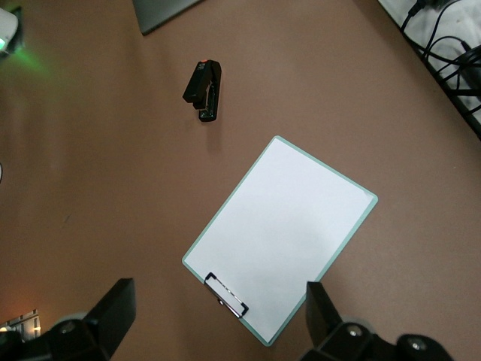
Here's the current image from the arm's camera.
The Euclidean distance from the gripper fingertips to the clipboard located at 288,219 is 366 millimetres.
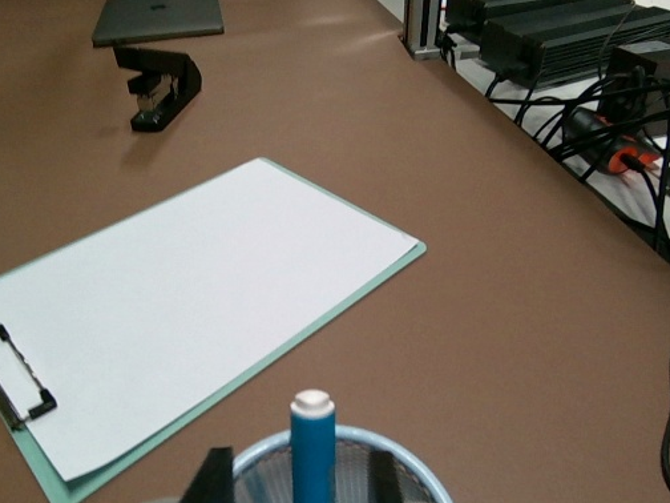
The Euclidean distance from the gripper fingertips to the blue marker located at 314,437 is 14 millimetres.
